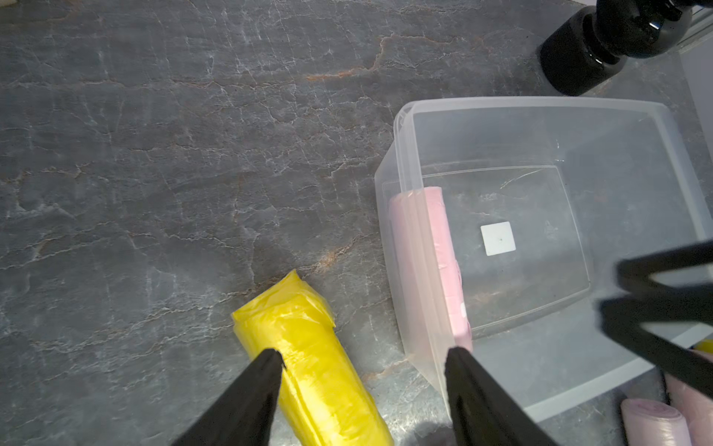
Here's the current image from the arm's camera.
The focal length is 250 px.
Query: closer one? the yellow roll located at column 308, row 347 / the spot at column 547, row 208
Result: The yellow roll located at column 308, row 347 is closer to the camera.
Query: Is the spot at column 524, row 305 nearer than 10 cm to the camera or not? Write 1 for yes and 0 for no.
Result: 0
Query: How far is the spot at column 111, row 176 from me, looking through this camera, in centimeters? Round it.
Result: The camera is 19 cm from the spot at column 111, row 176.
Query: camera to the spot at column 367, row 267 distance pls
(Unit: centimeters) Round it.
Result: Its depth is about 23 cm.
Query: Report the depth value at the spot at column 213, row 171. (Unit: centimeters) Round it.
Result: Around 21 cm.
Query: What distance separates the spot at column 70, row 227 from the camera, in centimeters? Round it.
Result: Its depth is about 18 cm.
